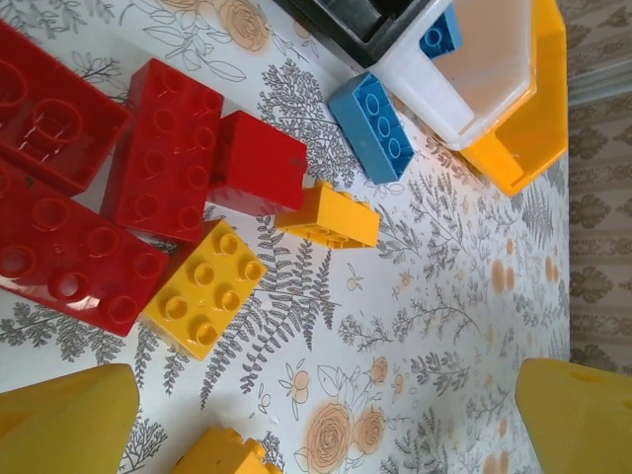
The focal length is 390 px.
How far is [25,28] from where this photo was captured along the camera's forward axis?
0.128 metres

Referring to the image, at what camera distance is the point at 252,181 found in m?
0.154

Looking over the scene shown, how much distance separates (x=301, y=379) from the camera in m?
0.209

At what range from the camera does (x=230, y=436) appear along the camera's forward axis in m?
0.159

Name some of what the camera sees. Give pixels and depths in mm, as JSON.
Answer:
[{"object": "red legos", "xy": [54, 127], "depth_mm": 116}, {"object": "white bin", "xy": [474, 70], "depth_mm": 308}]

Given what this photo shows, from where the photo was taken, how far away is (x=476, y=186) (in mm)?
397

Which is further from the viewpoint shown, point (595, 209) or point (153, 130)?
point (595, 209)

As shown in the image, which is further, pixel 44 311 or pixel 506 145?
pixel 506 145

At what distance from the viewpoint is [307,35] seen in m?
0.227

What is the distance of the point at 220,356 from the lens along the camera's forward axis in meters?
0.174

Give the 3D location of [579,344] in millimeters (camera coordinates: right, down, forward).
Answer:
(464, 190, 679)

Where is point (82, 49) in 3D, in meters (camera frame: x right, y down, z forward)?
(-0.087, -0.069, 0.140)

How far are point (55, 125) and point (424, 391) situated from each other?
290 mm

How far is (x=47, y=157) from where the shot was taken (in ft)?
0.376

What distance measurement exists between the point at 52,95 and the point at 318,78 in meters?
0.151

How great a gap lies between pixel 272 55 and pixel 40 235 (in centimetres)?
14.7

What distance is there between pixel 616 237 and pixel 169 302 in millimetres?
800

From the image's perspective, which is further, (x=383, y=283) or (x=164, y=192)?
(x=383, y=283)
